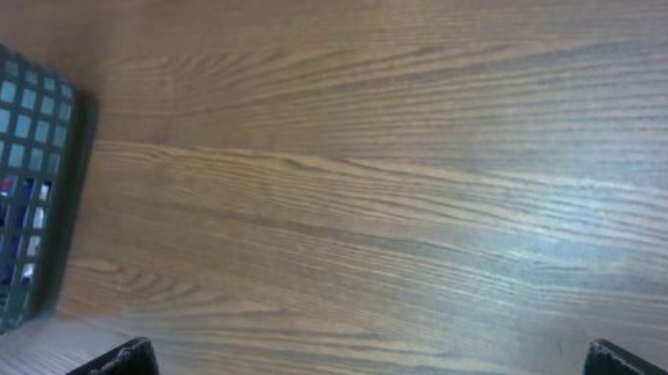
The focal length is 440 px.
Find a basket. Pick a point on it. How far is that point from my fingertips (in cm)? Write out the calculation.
Where the fingertips would meet: pixel (366, 363), depth ≈ 9.5 cm
Basket: pixel (6, 218), depth ≈ 52.8 cm
Forward = object depth - fingertip depth = 52.8 - 9.5 = 43.3 cm
Right of the fingertips ≈ -43.9 cm
Down from the fingertips ≈ -1.5 cm
Straight-line distance = sqrt(forward^2 + right^2 + down^2) = sqrt(43.3^2 + (-43.9)^2 + (-1.5)^2) = 61.7 cm
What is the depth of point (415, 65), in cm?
43.9
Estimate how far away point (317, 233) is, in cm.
45.7
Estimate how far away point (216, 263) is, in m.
0.505
